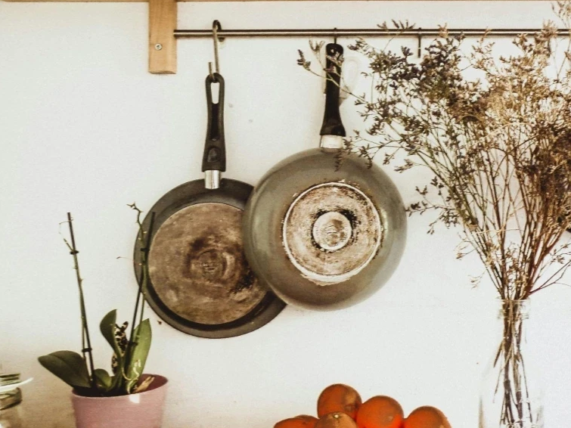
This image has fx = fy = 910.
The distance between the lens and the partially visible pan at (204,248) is 1.57 m.
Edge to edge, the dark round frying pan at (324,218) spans 0.26 m.
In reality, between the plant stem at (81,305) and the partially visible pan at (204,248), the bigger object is the partially visible pan.
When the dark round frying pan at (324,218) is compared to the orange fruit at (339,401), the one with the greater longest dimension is the dark round frying pan.
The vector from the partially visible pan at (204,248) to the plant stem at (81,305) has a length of 0.23 m.
